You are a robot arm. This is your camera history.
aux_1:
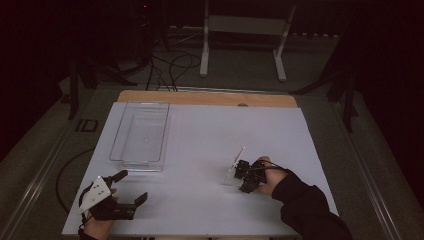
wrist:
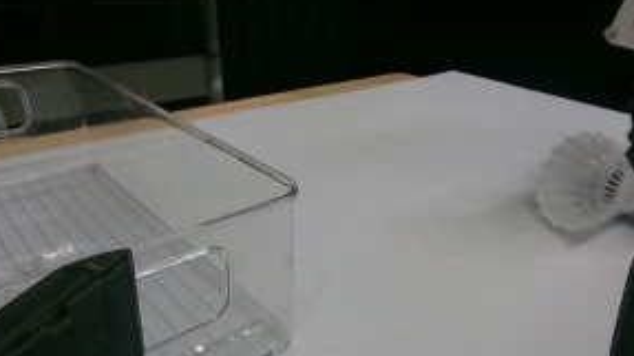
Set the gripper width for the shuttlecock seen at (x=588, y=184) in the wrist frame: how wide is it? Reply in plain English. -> Probably around 7 centimeters.
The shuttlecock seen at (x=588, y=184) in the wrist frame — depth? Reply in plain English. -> About 33 centimeters from the camera.
